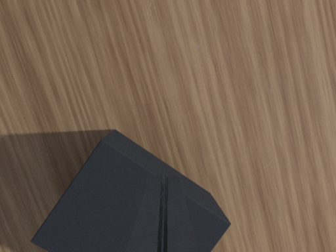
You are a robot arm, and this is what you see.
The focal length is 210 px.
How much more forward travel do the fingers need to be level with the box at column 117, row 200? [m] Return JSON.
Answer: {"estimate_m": 0.034}
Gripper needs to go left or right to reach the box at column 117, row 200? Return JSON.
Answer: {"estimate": "left"}
